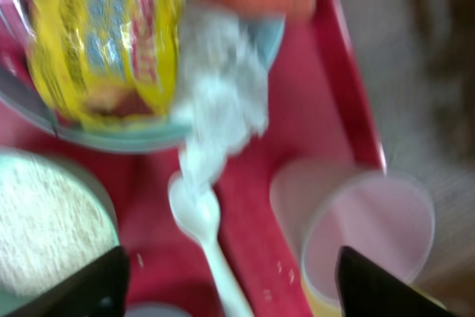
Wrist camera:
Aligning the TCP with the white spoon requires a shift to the left.
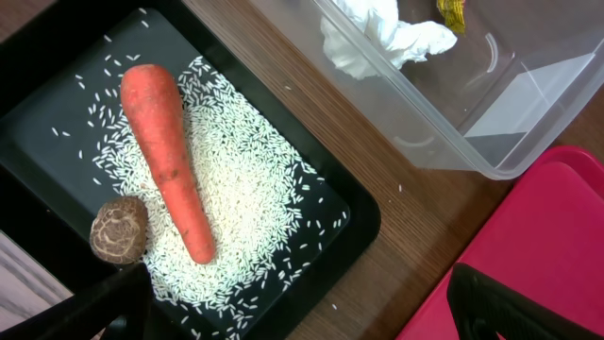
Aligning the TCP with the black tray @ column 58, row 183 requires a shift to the left.
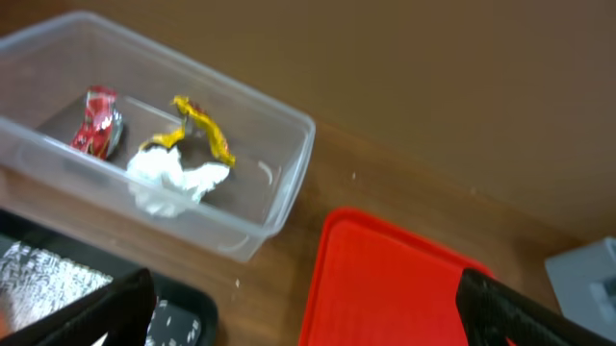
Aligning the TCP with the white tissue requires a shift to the left.
